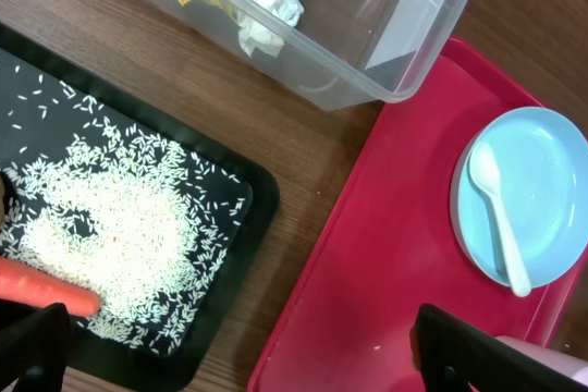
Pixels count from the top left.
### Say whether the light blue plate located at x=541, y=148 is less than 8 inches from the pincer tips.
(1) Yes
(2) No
2

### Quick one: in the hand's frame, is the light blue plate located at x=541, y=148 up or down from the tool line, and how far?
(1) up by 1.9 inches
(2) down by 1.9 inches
2

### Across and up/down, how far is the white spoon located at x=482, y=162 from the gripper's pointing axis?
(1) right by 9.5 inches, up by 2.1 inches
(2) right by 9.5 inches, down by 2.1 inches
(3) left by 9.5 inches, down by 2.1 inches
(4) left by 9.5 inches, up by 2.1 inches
2

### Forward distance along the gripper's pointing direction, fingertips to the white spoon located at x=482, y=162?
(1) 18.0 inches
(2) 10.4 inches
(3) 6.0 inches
2

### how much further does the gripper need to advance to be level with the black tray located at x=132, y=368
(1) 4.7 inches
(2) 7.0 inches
1

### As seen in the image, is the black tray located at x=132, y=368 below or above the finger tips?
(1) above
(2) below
2

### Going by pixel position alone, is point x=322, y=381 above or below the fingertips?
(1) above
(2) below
2

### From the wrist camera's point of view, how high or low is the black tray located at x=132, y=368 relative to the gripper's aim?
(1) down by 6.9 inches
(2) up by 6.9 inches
1

